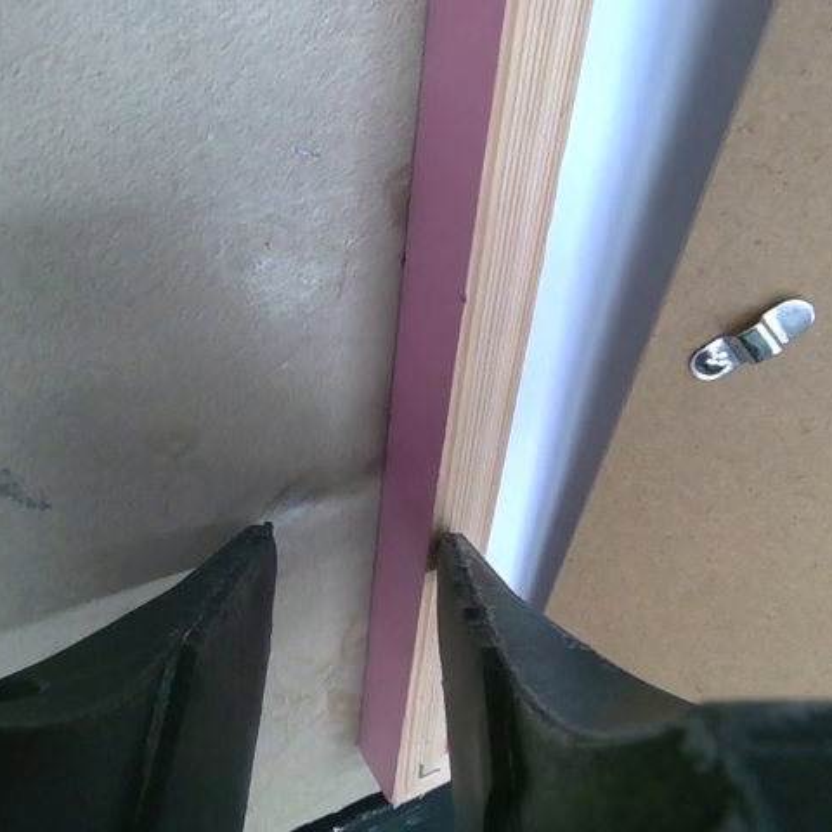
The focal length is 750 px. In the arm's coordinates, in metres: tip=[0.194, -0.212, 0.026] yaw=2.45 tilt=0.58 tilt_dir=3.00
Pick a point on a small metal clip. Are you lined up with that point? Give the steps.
Small metal clip: pixel (786, 321)
Spot straight below the gripper: (328, 509)
Gap right in the image ≈ 0.091 m
Gap up in the image ≈ 0.038 m
Image right, in the arm's axes = (cos(yaw), sin(yaw)) = (cos(2.45), sin(2.45)) = (-0.770, 0.638)
Image up, in the arm's axes = (-sin(yaw), cos(yaw)) = (-0.638, -0.770)
Move = gap right × image right + gap up × image up = 0.091 × (-0.770, 0.638) + 0.038 × (-0.638, -0.770) = (-0.094, 0.029) m
Target = tip + move = (0.194, -0.212) + (-0.094, 0.029) = (0.100, -0.183) m
Length of the move = √((-0.094)² + 0.029²) = 0.098 m
Lined up (within 0.02 m)? 0.098 ≥ 0.02, so no
